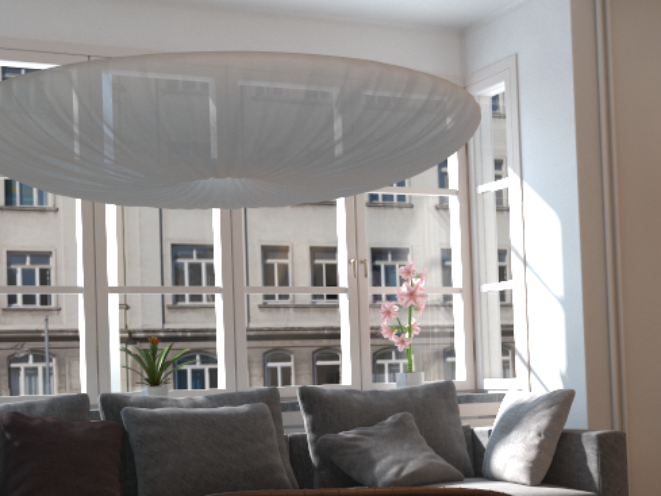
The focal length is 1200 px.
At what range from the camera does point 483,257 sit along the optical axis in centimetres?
1922

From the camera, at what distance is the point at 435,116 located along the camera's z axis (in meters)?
3.07

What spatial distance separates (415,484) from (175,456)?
1021 mm

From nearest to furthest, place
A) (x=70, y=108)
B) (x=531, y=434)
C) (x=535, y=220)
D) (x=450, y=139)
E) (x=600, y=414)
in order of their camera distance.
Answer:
(x=70, y=108), (x=450, y=139), (x=531, y=434), (x=600, y=414), (x=535, y=220)

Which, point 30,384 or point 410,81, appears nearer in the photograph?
point 410,81

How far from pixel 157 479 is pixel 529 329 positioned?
7.21 feet

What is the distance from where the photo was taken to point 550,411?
5.06 m

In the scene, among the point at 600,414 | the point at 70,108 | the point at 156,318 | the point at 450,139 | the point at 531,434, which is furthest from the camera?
the point at 156,318

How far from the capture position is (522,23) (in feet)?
20.2

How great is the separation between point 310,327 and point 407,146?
52.3 metres

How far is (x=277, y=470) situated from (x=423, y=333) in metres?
50.3

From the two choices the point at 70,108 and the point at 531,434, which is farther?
the point at 531,434

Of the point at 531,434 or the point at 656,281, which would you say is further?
the point at 656,281

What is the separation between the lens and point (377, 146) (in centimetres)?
308

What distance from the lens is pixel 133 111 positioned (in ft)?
9.18

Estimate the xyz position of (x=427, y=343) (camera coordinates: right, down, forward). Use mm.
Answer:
(4477, 4426, 54859)

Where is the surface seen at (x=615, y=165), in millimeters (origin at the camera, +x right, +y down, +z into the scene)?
(1357, -388, 5755)

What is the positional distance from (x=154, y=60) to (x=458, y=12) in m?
3.85

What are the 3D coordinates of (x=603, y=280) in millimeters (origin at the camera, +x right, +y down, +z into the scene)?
(1296, 157, 5696)

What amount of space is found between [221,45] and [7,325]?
54.2m

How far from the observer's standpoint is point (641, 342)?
5752mm

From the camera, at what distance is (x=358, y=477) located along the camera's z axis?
16.5 feet

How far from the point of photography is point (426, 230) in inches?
2195
